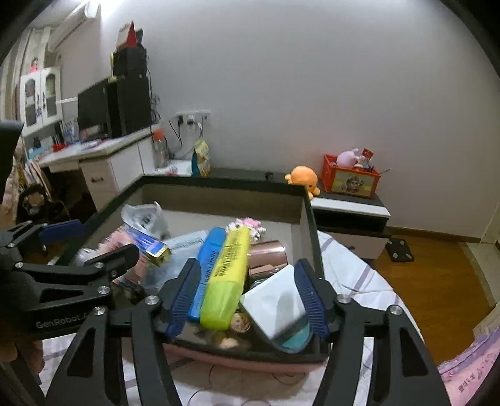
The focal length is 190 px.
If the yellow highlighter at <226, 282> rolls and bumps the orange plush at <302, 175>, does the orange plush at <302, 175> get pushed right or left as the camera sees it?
right
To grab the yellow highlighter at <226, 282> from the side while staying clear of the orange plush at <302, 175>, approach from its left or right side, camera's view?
left
